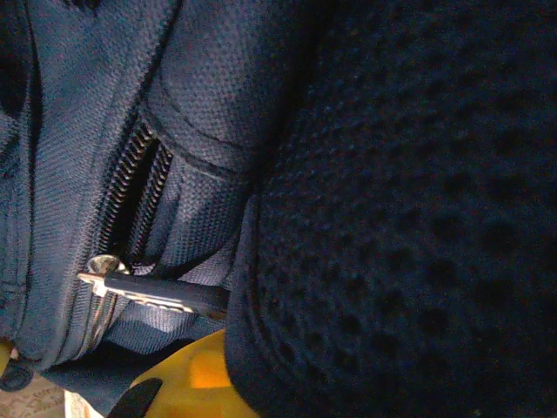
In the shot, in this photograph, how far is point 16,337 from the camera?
0.510 feet

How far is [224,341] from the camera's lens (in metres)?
0.075

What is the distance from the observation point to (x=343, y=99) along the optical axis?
0.073 meters

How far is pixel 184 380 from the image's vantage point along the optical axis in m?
0.063

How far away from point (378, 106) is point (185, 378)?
64 millimetres

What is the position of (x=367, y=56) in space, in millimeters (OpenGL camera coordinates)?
(18, 31, -70)

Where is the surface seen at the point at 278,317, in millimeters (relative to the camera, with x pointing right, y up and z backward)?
(0, -20, -62)

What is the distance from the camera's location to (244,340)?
0.063 m

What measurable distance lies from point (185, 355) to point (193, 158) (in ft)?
0.153

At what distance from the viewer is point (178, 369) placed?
0.217 ft

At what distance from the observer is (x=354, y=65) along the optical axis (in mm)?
72

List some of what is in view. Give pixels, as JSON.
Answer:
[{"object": "slider", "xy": [104, 266]}]

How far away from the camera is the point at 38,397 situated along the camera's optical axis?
53.2 cm
